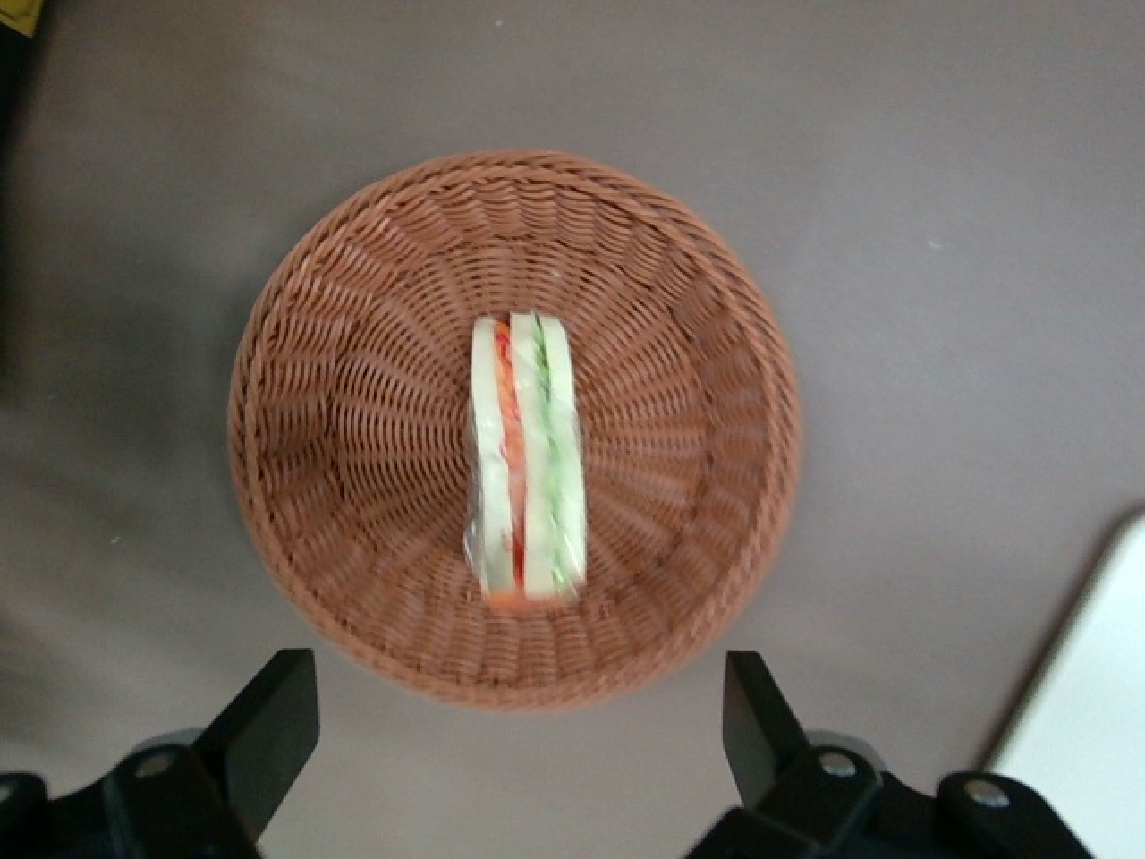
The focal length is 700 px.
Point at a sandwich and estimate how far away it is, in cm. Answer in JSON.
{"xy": [525, 460], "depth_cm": 33.4}
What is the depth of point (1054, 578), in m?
0.419
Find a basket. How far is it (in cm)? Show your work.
Pixel: (324, 385)
Endpoints: (229, 431), (798, 431)
Apparent size = 798 - 229 = 569 px
Actual size ≈ 29.1 cm
Depth = focal length × actual size / apparent size = 700 × 29.1 / 569 = 35.8 cm
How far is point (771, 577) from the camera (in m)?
0.421
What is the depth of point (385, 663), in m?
0.378
